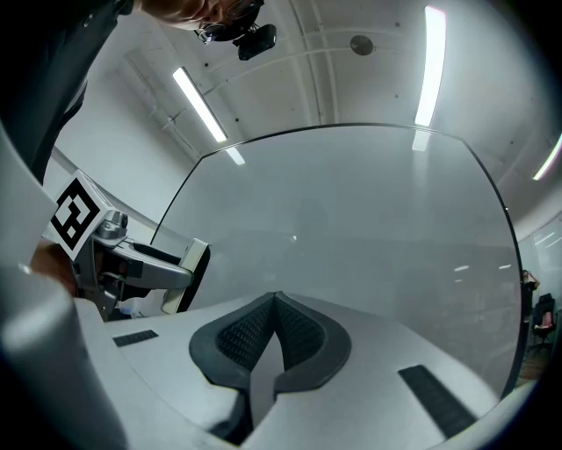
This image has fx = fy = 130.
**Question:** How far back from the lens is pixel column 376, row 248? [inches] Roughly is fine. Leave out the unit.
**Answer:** 7

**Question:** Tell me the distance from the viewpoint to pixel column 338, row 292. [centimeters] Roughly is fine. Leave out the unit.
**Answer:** 18

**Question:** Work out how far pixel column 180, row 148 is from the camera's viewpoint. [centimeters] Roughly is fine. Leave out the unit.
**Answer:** 243

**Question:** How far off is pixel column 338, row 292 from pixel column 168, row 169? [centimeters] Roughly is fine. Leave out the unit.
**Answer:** 360

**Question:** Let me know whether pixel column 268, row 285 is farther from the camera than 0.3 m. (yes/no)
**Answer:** No.

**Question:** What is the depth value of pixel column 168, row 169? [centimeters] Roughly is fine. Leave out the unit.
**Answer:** 229

